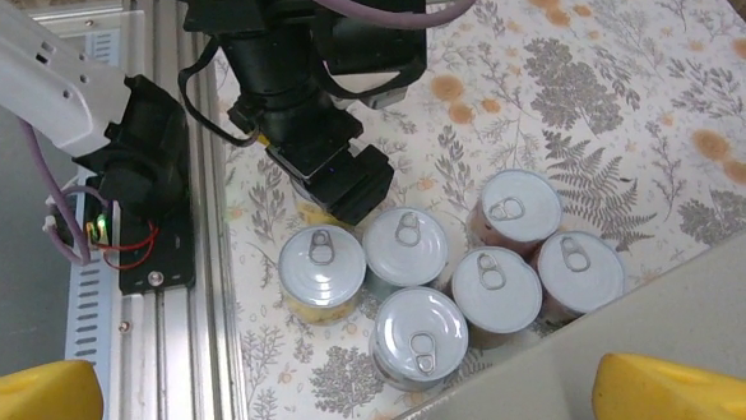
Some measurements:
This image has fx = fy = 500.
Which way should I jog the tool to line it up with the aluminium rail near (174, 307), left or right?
Left

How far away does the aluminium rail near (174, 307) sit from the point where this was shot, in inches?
18.3 inches

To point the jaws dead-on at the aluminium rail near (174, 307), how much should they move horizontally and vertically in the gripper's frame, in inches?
Left: 6.1 inches, down: 8.8 inches

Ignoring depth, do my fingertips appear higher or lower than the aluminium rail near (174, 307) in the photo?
Lower

